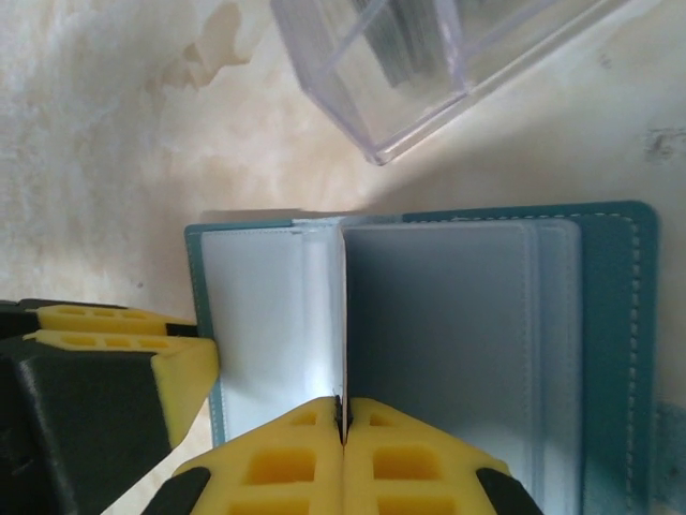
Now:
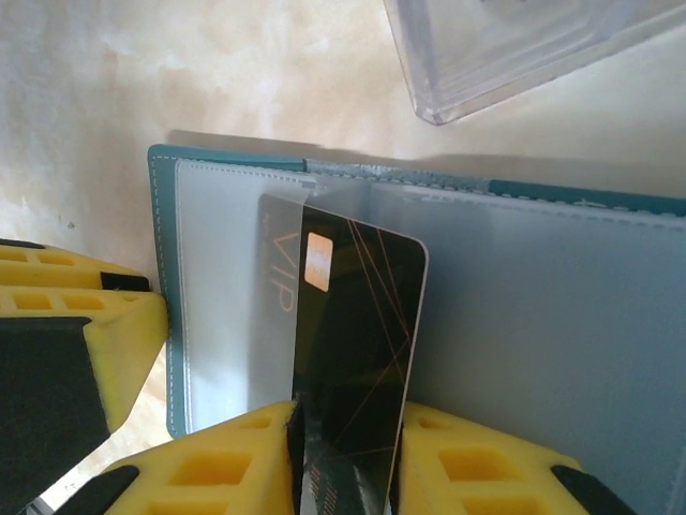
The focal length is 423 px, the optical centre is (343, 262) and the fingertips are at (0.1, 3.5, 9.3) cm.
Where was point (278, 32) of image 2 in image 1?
[277, 121]
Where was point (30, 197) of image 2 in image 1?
[109, 269]
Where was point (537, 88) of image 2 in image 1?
[439, 131]
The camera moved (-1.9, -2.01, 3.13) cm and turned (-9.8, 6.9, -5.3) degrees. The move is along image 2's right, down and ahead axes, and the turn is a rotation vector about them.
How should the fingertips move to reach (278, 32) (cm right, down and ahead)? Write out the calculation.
Match in image 1: (277, 121)
Lens distortion: small
With the camera's turn undone = (277, 121) rotated by (9.8, -6.9, 5.3) degrees = (235, 21)
Disparity in x = 235 − 278 = -43 px
Pixels from centre = 235 − 343 = -108 px
Depth = (focal length × move right − pixels from centre × move ahead) / disparity = (423 × (-1.9) − (-108) × 3.13) / (-43) = (-803.7 − (-338.04)) / (-43) = -465.66 / (-43) = 10.8 cm
Right of the camera = (x − centre x) × depth / focal length = (278 − 343) × 10.8 / 423 = -1.7 cm
Down from the camera = (y − centre y) × depth / focal length = (32 − 262) × 10.8 / 423 = -5.9 cm
Offset = (right, down, depth) − fingertips = (-1.7, -5.9, 10.8) − (0.1, 3.5, 9.3) = (-1.8, -9.4, 1.5) cm
Between the fingers? no
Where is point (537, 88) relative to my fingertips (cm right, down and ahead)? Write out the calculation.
Match in image 1: (439, 131)
Lens distortion: small
With the camera's turn undone = (439, 131) rotated by (9.8, -6.9, 5.3) degrees = (407, 58)
Disparity in x = 407 − 537 = -130 px
Pixels from centre = 407 − 343 = 64 px
Depth = (focal length × move right − pixels from centre × move ahead) / disparity = (423 × (-1.9) − 64 × 3.13) / (-130) = (-803.7 − 200.32) / (-130) = -1004.02 / (-130) = 7.7 cm
Right of the camera = (x − centre x) × depth / focal length = (537 − 343) × 7.7 / 423 = 3.5 cm
Down from the camera = (y − centre y) × depth / focal length = (88 − 262) × 7.7 / 423 = -3.2 cm
Offset = (right, down, depth) − fingertips = (3.5, -3.2, 7.7) − (0.1, 3.5, 9.3) = (3.4, -6.7, -1.6) cm
Between the fingers? no
